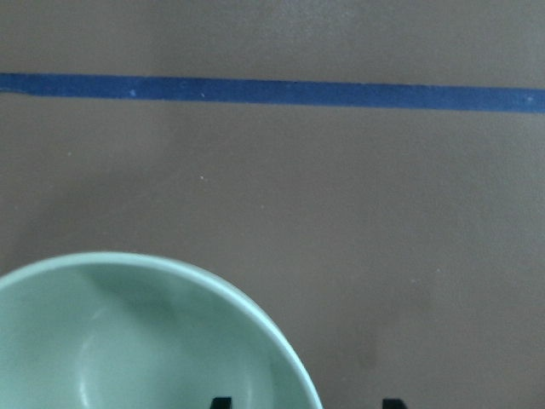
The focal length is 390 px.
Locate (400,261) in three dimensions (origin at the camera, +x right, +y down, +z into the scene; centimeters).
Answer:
(5.4, 2.5, 16.9)

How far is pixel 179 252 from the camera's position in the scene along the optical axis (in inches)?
6.69

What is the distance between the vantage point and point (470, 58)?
16.4 centimetres

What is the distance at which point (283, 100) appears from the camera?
0.545ft

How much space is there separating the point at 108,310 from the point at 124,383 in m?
0.033

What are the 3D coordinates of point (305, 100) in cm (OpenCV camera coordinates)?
(1.3, -4.3, 16.6)

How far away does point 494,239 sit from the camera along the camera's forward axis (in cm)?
16.8

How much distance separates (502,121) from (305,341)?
125 millimetres

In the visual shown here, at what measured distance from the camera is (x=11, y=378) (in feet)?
0.478

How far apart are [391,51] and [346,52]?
19mm

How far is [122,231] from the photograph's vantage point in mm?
170

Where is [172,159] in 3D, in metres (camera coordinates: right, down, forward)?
(-0.043, -0.019, 0.168)

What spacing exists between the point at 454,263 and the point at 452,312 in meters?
0.021

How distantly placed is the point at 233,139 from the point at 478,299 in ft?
0.411

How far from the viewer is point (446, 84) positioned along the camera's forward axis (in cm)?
16.5

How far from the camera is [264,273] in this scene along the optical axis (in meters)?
0.170

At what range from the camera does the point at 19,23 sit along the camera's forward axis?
167 millimetres

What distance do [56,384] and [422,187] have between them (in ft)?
0.561
